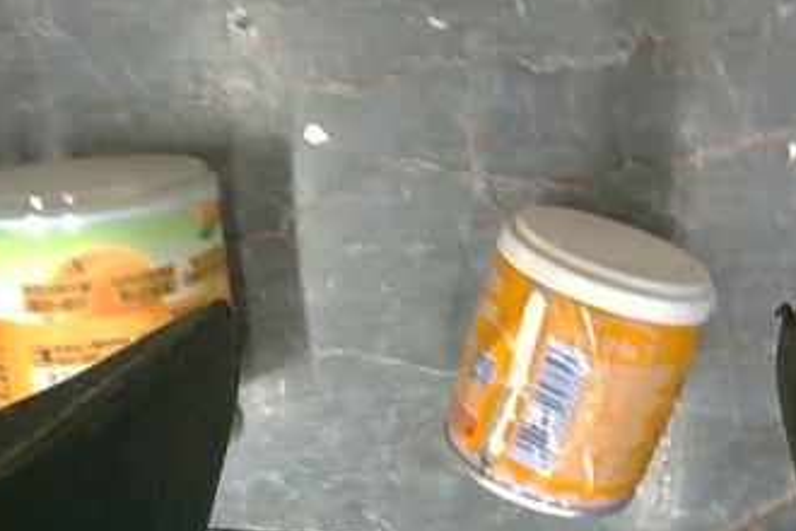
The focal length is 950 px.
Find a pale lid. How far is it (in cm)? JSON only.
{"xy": [604, 264], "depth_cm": 25.8}
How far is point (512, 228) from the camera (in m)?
0.28
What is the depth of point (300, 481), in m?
0.34
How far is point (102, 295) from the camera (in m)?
0.26
